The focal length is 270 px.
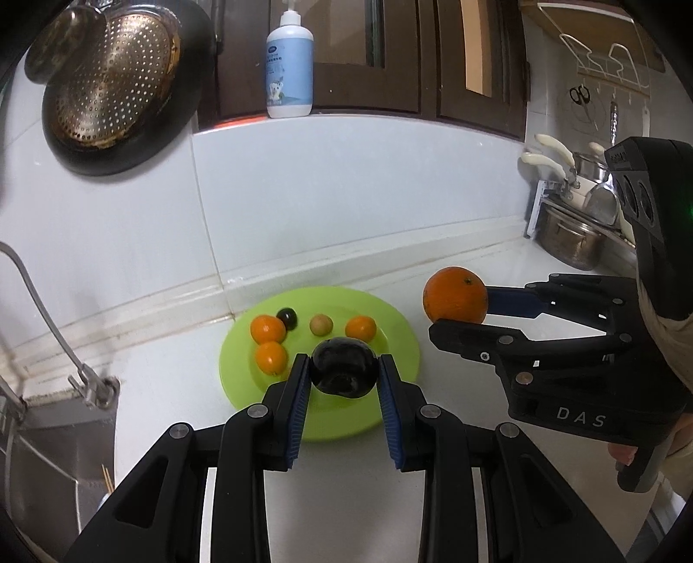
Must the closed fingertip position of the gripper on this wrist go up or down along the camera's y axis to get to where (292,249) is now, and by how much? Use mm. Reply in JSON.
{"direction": "up", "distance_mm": 96}

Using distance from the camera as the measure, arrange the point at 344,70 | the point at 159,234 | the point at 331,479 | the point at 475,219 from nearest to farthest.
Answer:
the point at 331,479 → the point at 159,234 → the point at 344,70 → the point at 475,219

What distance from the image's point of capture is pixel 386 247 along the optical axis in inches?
16.30

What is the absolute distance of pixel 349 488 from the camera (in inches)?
6.83

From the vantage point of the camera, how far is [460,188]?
1.401ft

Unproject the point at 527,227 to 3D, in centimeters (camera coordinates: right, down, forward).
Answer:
(49.8, -18.1, 57.5)

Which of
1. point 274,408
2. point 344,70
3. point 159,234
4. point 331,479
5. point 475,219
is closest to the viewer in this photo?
point 274,408

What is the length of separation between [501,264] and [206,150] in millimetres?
532

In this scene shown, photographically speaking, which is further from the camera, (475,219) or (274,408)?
(475,219)

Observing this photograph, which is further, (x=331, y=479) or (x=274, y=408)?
(x=331, y=479)

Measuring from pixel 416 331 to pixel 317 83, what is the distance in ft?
1.237

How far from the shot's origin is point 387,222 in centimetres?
40.2

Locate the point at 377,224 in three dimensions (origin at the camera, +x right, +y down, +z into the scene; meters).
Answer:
(0.053, -0.107, 0.396)

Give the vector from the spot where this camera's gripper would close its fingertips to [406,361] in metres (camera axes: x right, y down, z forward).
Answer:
(0.065, 0.036, 0.134)

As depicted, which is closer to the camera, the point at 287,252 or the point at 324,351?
the point at 324,351

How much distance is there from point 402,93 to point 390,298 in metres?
0.349

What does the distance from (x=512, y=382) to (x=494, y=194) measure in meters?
0.534

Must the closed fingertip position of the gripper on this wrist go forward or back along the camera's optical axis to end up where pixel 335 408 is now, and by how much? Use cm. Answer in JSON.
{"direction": "forward", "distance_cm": 10.0}

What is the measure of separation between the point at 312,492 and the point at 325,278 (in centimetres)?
28.5

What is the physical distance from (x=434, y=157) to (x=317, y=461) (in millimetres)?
436

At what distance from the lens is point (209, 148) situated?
0.782 feet

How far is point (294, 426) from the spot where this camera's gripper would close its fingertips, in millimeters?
57

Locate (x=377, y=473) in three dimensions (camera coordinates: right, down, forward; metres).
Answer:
(0.029, 0.149, 0.184)

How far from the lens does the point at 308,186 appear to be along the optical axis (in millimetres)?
317

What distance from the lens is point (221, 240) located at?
30.6 cm

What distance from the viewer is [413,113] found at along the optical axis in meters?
0.377

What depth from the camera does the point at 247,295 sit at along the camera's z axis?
0.348 m
